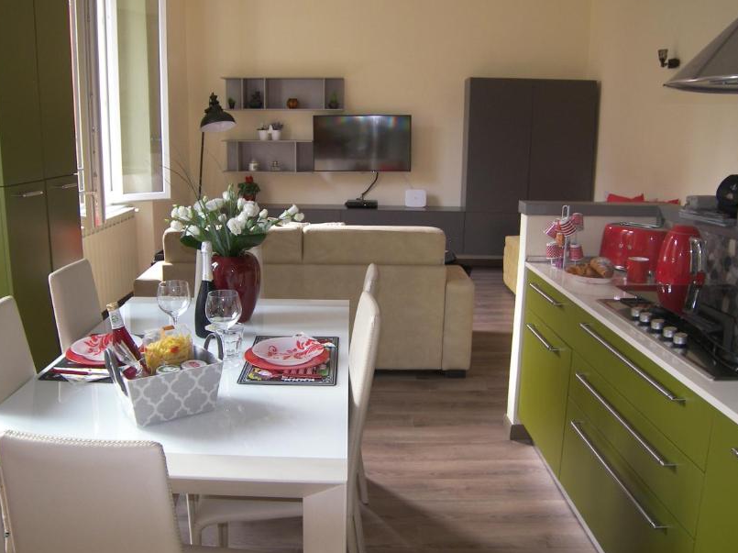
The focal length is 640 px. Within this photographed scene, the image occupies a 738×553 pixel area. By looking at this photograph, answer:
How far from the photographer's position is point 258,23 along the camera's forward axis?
6308mm

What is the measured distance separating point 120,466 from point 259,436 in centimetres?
42

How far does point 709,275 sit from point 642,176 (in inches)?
123

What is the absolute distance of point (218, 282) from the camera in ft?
6.74

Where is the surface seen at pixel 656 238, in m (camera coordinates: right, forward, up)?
(1.12, 2.57, 0.15)

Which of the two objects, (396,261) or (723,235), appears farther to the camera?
(396,261)

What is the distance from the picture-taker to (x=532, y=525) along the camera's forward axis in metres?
2.39

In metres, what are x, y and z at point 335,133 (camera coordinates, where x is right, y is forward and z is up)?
(-0.34, 6.32, 1.42)

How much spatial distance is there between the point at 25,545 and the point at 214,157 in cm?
580

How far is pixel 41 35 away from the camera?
2795mm

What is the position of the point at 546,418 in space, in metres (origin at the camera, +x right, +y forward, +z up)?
(0.70, 2.61, -0.56)

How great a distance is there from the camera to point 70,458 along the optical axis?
3.34ft

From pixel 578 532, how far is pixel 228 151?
5111 millimetres

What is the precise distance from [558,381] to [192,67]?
208 inches

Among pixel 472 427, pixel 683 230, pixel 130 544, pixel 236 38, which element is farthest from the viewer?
pixel 236 38

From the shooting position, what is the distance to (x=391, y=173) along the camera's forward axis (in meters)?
6.65

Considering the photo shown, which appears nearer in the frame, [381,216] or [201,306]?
[201,306]

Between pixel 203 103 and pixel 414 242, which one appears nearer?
pixel 414 242

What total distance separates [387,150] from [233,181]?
163cm

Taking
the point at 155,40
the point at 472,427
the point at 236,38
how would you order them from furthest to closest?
1. the point at 236,38
2. the point at 155,40
3. the point at 472,427

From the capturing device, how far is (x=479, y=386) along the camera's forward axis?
3.62m

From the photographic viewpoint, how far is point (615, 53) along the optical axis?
5879 mm

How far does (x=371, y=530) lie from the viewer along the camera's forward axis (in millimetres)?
2324
